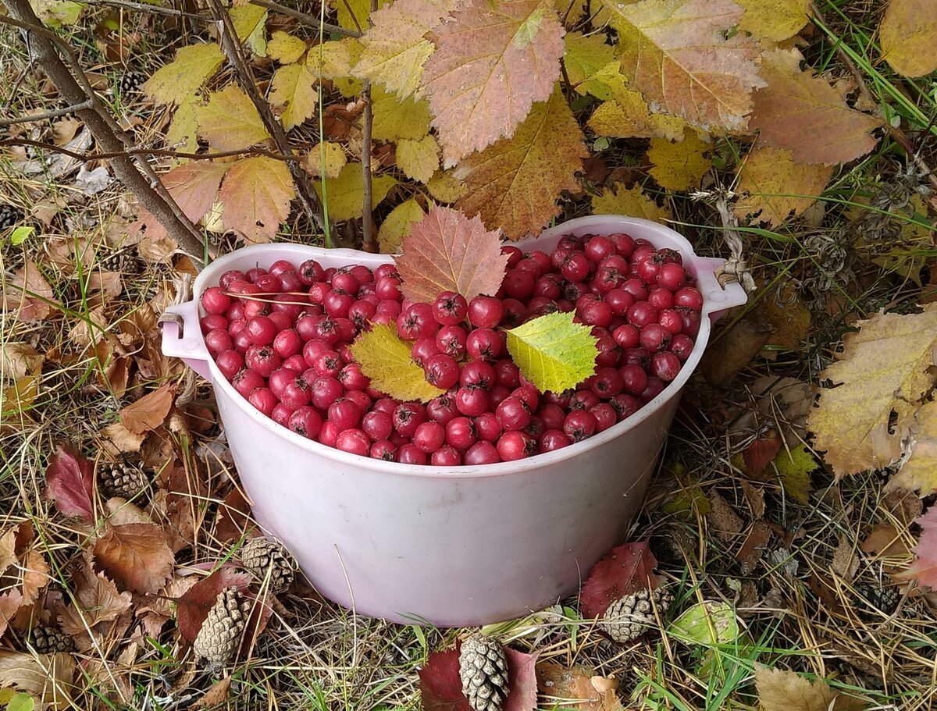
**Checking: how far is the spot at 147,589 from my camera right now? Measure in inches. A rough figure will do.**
28in

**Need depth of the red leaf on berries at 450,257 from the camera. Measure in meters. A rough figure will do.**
0.63m

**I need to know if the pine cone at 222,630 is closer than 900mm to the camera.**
Yes

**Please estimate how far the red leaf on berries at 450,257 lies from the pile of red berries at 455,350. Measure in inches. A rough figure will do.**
2in

